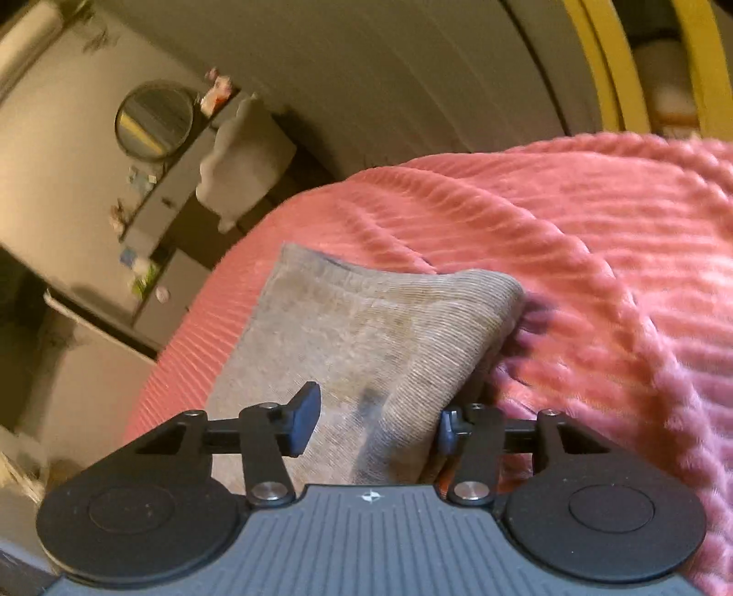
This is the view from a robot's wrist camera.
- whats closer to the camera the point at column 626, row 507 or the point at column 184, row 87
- The point at column 626, row 507
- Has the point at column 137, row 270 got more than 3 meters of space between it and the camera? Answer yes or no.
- No
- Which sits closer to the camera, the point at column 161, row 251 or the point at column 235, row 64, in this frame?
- The point at column 235, row 64
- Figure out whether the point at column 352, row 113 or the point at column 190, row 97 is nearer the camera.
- The point at column 352, row 113
